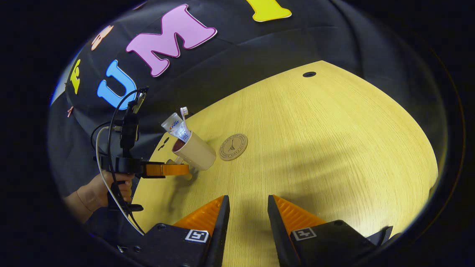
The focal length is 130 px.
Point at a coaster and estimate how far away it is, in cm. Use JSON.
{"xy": [234, 144], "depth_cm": 35.0}
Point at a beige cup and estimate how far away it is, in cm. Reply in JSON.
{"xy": [193, 151], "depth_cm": 31.1}
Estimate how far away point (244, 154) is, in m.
0.305
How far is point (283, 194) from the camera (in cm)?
19.2
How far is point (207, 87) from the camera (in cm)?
59.5
